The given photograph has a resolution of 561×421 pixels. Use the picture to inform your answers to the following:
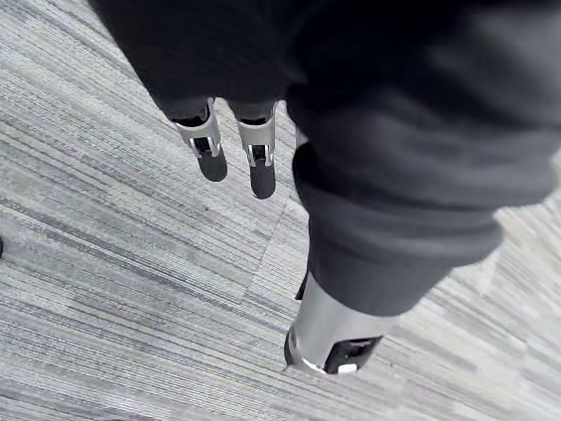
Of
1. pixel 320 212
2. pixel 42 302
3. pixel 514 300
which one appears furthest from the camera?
pixel 514 300

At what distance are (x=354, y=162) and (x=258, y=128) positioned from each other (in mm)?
106

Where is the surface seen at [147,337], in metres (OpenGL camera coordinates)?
(-0.211, -0.202, -0.480)

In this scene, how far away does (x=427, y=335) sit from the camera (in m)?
0.713

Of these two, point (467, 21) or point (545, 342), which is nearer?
point (467, 21)

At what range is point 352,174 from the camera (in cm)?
6.5

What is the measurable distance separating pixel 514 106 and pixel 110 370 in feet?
1.857

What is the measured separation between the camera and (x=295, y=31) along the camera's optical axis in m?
0.063

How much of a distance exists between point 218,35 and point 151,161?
0.469 metres

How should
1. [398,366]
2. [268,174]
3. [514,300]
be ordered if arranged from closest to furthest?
[268,174]
[398,366]
[514,300]

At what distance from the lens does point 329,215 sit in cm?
7.4

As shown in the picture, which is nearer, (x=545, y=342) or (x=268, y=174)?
(x=268, y=174)

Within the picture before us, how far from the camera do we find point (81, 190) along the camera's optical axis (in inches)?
18.38

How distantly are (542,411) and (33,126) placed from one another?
1511mm

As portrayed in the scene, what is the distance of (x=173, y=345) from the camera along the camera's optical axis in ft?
1.618

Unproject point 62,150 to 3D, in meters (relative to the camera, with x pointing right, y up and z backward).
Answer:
(-0.316, 0.086, -0.462)

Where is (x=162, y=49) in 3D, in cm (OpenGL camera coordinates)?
(-3.1, 4.3, -8.5)

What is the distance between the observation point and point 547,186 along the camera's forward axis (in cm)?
7.1

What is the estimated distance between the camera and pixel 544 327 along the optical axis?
0.935m

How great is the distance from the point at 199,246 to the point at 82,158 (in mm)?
213

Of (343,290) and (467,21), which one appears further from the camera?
(343,290)

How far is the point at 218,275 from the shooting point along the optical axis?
1.744 feet

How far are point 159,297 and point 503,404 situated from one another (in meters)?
1.012
